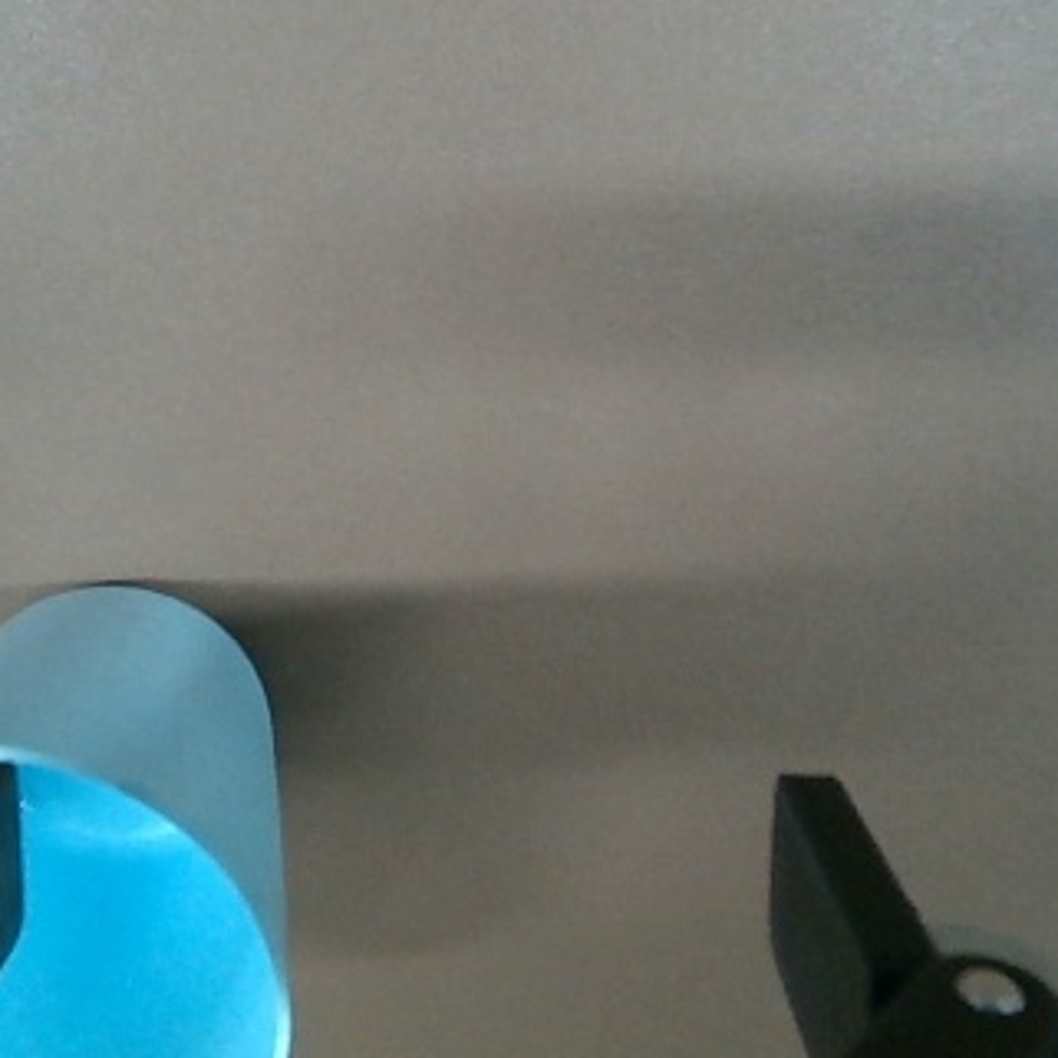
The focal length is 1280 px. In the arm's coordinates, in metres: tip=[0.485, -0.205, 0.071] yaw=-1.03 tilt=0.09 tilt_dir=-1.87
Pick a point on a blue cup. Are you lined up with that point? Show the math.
Blue cup: pixel (133, 1013)
Spot straight below the gripper: (399, 624)
Gap right in the image ≈ -0.044 m
Gap up in the image ≈ -0.047 m
Image right, in the arm's axes = (cos(yaw), sin(yaw)) = (cos(-1.03), sin(-1.03)) = (0.515, -0.857)
Image up, in the arm's axes = (-sin(yaw), cos(yaw)) = (0.857, 0.515)
Move = gap right × image right + gap up × image up = -0.044 × (0.515, -0.857) + (-0.047) × (0.857, 0.515) = (-0.063, 0.014) m
New position = tip + move = (0.485, -0.205) + (-0.063, 0.014) = (0.422, -0.191) m
Distance to move = √((-0.063)² + 0.014²) = 0.065 m
Lined up (within 0.02 m)? 0.065 ≥ 0.02, so no
